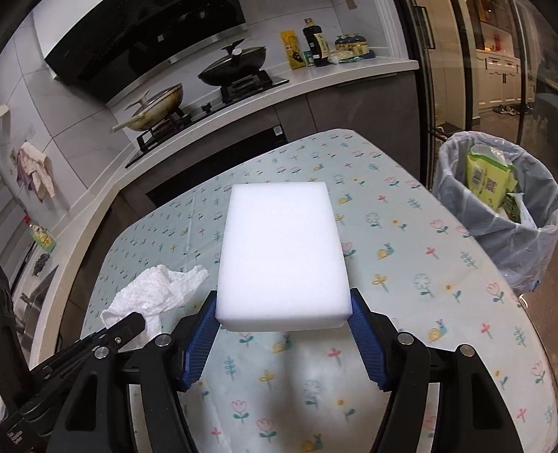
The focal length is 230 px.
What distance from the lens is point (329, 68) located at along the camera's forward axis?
2.502 ft

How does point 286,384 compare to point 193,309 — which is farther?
point 193,309

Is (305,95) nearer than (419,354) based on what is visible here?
No

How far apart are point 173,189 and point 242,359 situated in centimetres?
79.5

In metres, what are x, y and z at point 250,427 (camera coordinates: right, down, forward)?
(-0.026, 0.171, 0.138)

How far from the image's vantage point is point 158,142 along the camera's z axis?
2.758 ft

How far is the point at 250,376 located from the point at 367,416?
0.361 feet

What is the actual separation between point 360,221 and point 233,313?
7.72 inches

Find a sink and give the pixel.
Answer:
[32,303]

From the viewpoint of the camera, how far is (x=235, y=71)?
76.1 centimetres

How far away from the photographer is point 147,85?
3.112 ft

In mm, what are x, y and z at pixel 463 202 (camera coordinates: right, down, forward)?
(230, -34, 216)

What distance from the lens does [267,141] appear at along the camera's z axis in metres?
0.80

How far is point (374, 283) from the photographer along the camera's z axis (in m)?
0.20

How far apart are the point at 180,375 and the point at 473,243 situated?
26.5 centimetres

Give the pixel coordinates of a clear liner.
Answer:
(479,219)

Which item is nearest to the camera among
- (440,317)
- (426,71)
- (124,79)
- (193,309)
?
(440,317)

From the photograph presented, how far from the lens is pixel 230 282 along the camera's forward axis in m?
0.11

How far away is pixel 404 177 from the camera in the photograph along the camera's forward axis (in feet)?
0.91

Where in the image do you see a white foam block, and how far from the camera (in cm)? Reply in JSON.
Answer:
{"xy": [281, 248], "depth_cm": 12.6}
